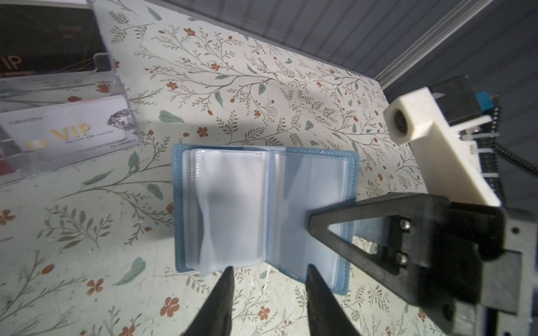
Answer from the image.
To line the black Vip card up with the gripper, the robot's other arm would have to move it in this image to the right.
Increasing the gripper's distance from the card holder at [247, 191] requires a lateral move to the right.
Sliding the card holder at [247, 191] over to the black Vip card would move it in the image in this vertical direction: up.
